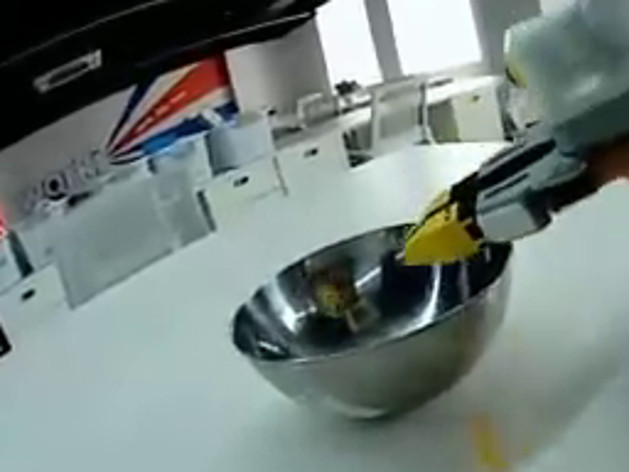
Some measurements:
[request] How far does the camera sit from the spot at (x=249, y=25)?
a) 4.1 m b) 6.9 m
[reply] b
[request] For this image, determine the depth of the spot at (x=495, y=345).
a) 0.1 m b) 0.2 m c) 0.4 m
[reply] c
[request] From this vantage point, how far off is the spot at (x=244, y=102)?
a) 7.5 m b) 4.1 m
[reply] a
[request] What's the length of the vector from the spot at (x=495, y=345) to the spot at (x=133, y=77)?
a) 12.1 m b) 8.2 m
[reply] b
